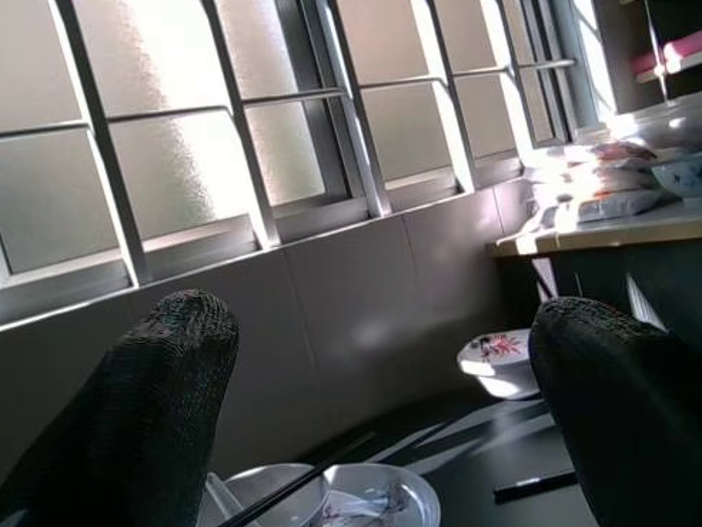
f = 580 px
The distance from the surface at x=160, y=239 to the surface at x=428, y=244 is 38.3 centimetres.
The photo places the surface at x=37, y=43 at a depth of 72.9 centimetres.
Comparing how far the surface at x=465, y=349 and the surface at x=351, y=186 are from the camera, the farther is the surface at x=351, y=186.
